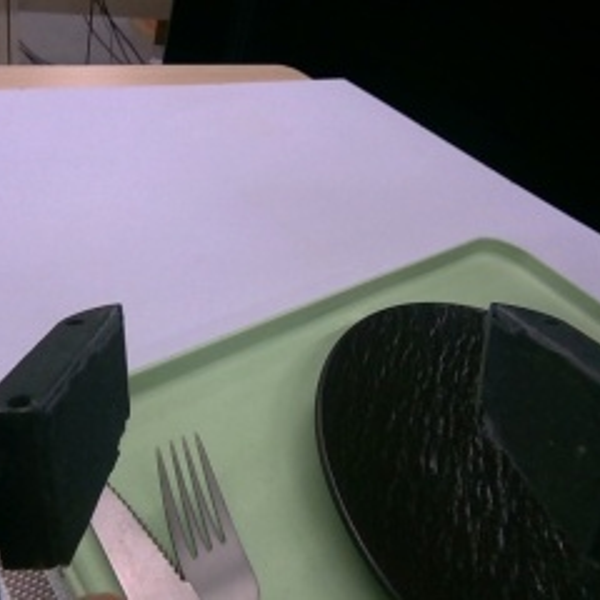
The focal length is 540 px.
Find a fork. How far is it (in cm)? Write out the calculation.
Location: (211, 553)
Endpoints: (173, 537), (228, 515)
Size in pixels = sqrt((228 - 173)^2 + (537 - 515)^2) = 59 px
True size: about 2.2 cm
Distance from the camera = focal length * true size / size in pixels = 540 * 2.2 / 59 = 20.1 cm
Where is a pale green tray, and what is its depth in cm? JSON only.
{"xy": [231, 393], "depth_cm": 25.5}
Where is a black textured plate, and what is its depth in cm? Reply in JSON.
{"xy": [456, 536], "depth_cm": 21.6}
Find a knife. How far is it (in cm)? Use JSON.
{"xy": [121, 528], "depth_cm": 19.3}
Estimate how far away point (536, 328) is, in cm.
8.7
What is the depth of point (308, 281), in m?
0.345
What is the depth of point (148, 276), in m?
0.307
